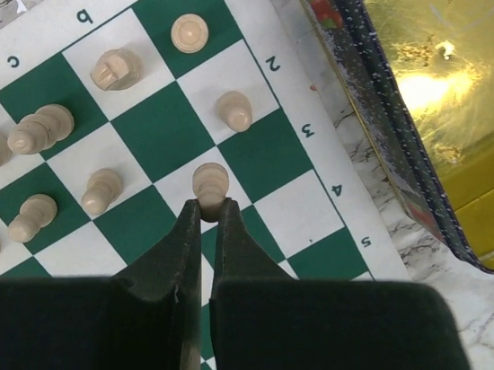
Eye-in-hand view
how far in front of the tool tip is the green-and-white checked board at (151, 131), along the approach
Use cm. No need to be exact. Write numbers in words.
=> five centimetres
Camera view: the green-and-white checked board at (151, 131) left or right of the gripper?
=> left
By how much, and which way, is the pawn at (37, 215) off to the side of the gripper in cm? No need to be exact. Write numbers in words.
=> eight centimetres to the left
